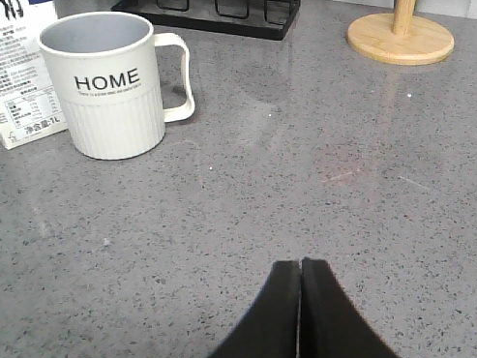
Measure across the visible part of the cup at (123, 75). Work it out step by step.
True span: about 12.1 cm
Opposite edges: (101, 12), (149, 149)
Apparent span = sqrt((149 - 101)^2 + (149 - 12)^2) = 145 px
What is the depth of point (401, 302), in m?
0.301
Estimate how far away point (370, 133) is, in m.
0.450
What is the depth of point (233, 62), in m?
0.552
